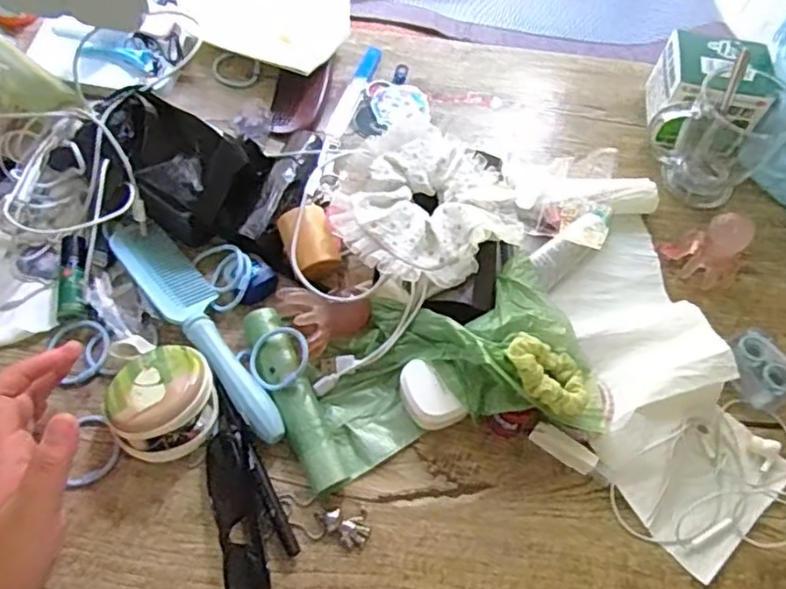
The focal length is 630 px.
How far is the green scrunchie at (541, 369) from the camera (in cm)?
43.8
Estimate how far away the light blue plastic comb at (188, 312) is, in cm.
47.1
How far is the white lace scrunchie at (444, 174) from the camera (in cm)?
49.9
